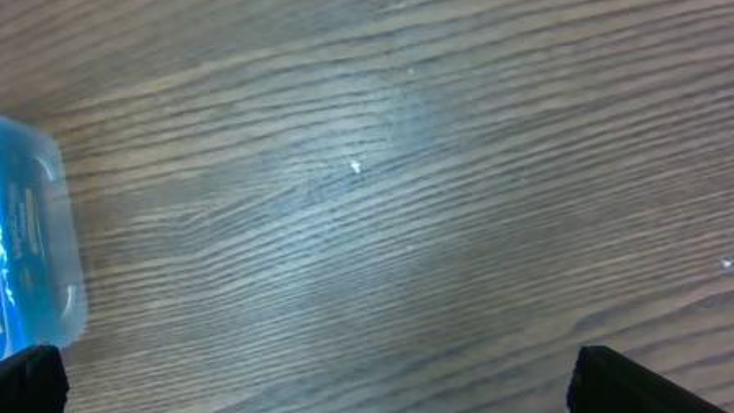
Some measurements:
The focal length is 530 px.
Query: what is distance of point (x=205, y=136) to the camera
Options: 0.261 m | 0.452 m
Result: 0.261 m
Query: Measure how far point (x=71, y=312) and point (x=112, y=187) are from each other.
Options: 0.032 m | 0.015 m | 0.066 m
Result: 0.066 m
Query: Roughly how far is point (x=205, y=136) from point (x=389, y=63) in the actual scene?
Options: 0.401 m | 0.199 m | 0.099 m
Result: 0.099 m
Query: What is the Euclidean distance between point (x=716, y=94) and point (x=677, y=189)?
Options: 0.018 m | 0.078 m | 0.048 m | 0.029 m
Result: 0.048 m
Query: depth of point (x=389, y=63)
Options: 0.063 m | 0.031 m | 0.128 m | 0.261 m
Result: 0.261 m
Query: is the camera less than 0.5 m away from point (x=225, y=236)
Options: No | Yes
Result: Yes
Query: Depth of point (x=71, y=312) from the viewer?
Options: 0.117 m | 0.376 m | 0.255 m | 0.172 m
Result: 0.255 m
Query: How far from the camera would you say point (x=112, y=187) is?
Options: 0.260 m | 0.515 m
Result: 0.260 m
